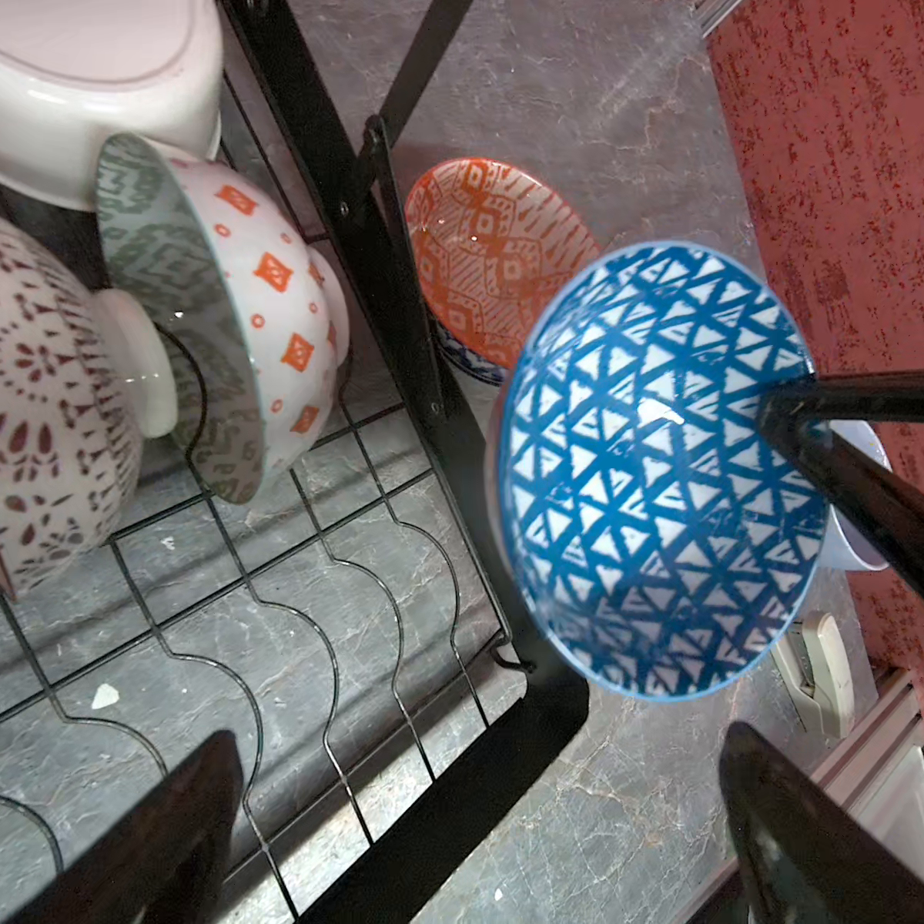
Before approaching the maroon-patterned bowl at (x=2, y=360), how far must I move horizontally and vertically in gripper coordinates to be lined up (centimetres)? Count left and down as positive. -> 10.8, -5.3
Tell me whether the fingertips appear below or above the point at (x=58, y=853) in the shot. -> above
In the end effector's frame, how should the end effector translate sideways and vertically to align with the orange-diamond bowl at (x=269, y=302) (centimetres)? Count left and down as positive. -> 5.8, -5.8
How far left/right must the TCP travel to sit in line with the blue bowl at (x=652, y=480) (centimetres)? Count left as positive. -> -6.4
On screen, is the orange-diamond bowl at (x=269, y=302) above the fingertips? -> yes
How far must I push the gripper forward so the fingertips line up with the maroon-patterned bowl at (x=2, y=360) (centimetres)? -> 5.6
